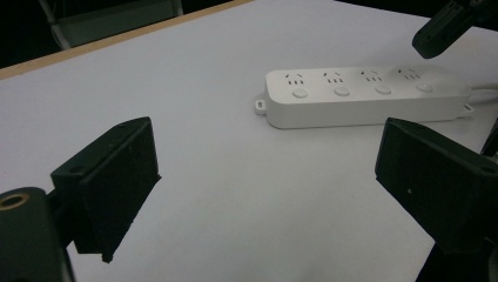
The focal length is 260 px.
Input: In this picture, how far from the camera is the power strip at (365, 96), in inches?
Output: 9.9
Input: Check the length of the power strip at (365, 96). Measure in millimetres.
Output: 204
